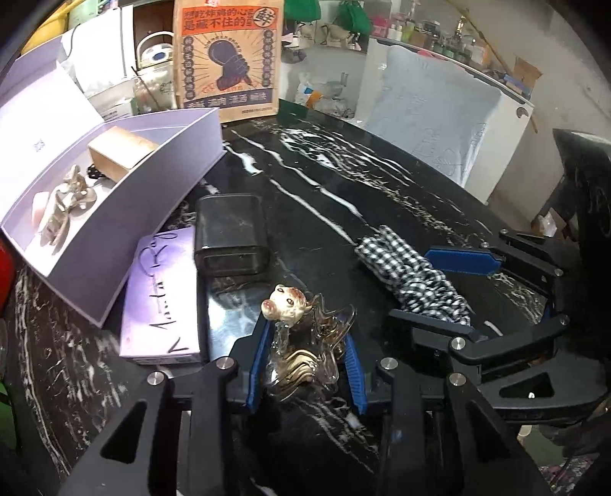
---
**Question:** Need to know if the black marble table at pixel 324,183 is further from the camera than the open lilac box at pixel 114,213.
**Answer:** Yep

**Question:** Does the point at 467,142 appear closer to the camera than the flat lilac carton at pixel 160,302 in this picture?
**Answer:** Nope

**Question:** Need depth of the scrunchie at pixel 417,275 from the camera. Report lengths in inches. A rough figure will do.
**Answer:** About 5 in

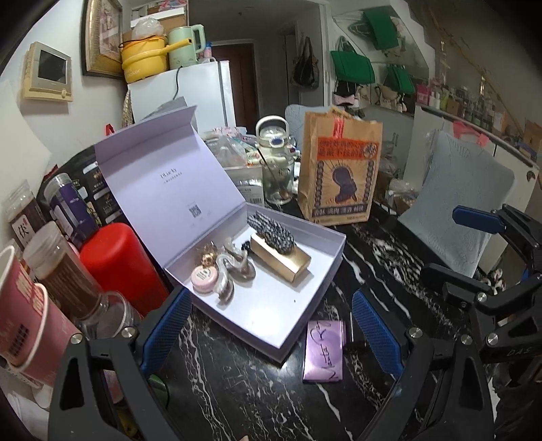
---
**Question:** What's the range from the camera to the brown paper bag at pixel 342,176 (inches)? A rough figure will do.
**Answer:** About 15 in

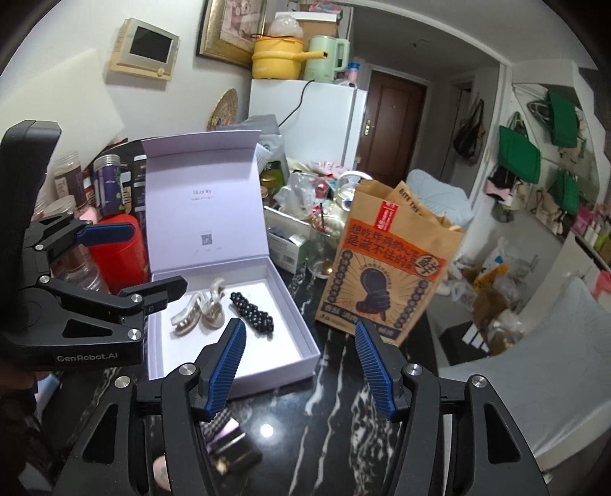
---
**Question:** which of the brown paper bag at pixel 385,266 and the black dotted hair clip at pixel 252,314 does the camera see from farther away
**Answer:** The black dotted hair clip

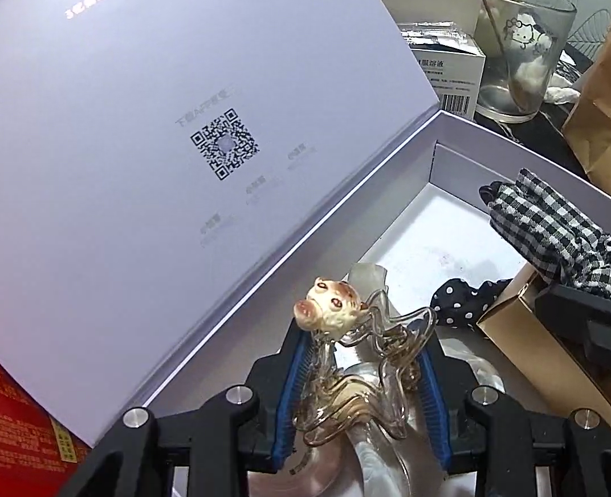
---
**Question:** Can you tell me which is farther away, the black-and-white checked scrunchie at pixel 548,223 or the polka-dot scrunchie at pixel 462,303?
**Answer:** The polka-dot scrunchie

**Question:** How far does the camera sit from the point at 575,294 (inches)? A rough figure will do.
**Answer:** About 3 in

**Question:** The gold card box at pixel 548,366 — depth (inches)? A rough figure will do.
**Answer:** About 4 in

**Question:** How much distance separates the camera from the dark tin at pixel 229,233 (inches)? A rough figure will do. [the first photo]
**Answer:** About 5 in

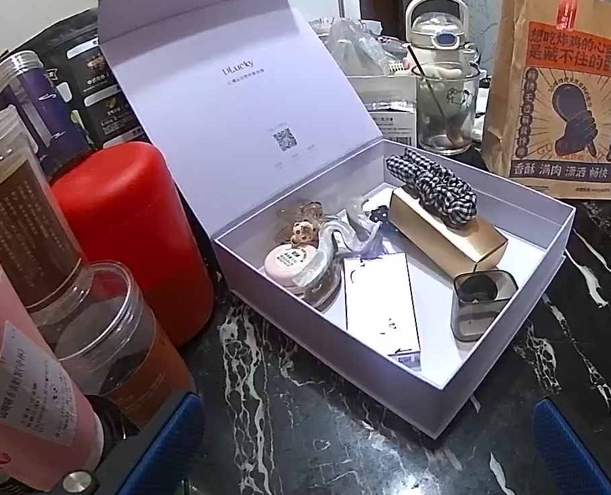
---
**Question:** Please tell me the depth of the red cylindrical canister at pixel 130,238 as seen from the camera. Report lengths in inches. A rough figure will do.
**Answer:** About 10 in

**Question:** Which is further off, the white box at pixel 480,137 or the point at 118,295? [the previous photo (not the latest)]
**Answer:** The white box at pixel 480,137

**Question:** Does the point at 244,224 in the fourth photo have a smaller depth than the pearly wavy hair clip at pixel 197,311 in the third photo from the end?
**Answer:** Yep

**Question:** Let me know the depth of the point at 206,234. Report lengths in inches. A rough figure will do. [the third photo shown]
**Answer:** About 15 in

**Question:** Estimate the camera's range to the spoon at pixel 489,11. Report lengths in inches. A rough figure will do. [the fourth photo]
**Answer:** About 7 in

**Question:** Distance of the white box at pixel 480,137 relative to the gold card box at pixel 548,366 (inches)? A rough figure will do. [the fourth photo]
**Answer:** About 5 in

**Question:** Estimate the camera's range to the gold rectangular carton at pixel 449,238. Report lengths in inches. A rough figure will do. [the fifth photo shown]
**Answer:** About 12 in

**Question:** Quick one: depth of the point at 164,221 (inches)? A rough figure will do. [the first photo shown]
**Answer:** About 7 in

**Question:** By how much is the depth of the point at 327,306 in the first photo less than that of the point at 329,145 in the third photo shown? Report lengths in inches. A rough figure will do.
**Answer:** 31 in

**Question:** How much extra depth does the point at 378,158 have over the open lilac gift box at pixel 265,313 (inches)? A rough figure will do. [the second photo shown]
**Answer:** About 3 in

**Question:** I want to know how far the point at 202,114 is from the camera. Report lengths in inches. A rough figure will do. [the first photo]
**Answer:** About 8 in

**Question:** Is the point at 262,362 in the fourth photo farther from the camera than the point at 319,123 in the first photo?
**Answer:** Nope

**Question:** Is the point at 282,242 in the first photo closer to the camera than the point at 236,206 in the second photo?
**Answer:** Yep

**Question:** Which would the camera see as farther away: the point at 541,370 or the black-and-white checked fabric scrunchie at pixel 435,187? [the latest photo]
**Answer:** The black-and-white checked fabric scrunchie at pixel 435,187

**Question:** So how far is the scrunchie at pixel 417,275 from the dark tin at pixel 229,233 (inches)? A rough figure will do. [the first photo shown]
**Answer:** About 4 in

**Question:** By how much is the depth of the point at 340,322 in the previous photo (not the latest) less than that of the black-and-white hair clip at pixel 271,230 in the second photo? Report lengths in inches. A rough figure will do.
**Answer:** 9 in

